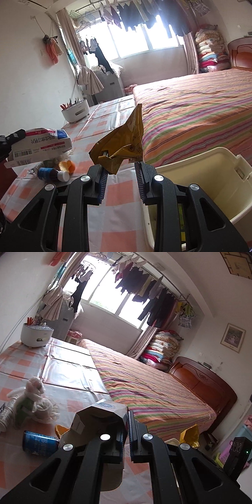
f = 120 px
Depth to the spot at pixel (x=206, y=185), please.
Options: 8.7 inches | 3.5 inches | 5.5 inches | 13.7 inches
=> 8.7 inches
Tell me how much more distant the cardboard box at pixel (x=43, y=145) is than the yellow wrapper at pixel (x=120, y=147).
Options: 2.7 inches | 5.2 inches
=> 2.7 inches
Relative to the camera, is the spot at pixel (x=121, y=41) farther off than the spot at pixel (x=89, y=201)?
Options: Yes | No
=> Yes
Estimate the camera's range to the spot at pixel (x=173, y=111).
Options: 18.3 inches | 39.9 inches | 87.1 inches
=> 18.3 inches
What's the distance from my viewpoint to the spot at pixel (x=77, y=48)?
Options: 94.3 inches | 58.9 inches
=> 58.9 inches
As seen in the photo, which lies farther from the camera: the spot at pixel (x=165, y=66) or the spot at pixel (x=33, y=55)?
Options: the spot at pixel (x=165, y=66) | the spot at pixel (x=33, y=55)
=> the spot at pixel (x=165, y=66)
Estimate, in the real 3D scene, the distance from the yellow wrapper at pixel (x=120, y=147) to the cardboard box at pixel (x=43, y=145).
Options: 10.7 inches | 3.9 inches | 6.4 inches
=> 6.4 inches
